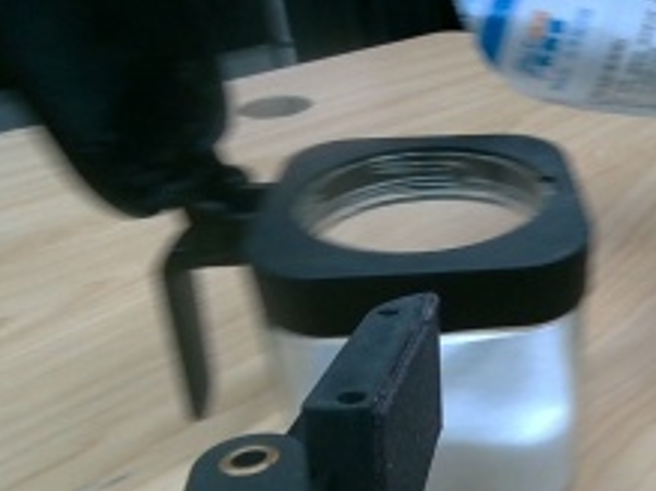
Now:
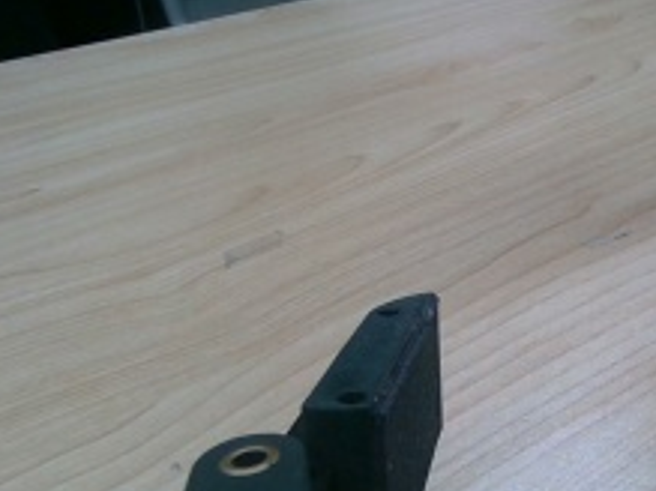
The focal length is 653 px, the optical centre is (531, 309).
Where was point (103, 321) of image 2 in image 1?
out of view
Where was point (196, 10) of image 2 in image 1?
out of view
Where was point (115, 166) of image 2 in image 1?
out of view
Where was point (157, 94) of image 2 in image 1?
out of view
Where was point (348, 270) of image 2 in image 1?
out of view
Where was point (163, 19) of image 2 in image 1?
out of view
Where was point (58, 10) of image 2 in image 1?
out of view
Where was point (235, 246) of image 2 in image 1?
out of view
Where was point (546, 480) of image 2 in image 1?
out of view
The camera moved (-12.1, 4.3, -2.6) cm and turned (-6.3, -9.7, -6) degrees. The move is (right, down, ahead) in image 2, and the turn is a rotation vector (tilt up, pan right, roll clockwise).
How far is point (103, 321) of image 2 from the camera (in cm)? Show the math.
Match in image 1: out of view, so can't triangulate
Depth ≈ 20.3 cm
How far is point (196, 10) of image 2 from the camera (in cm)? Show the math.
Match in image 1: out of view, so can't triangulate
Depth ≈ 140.7 cm
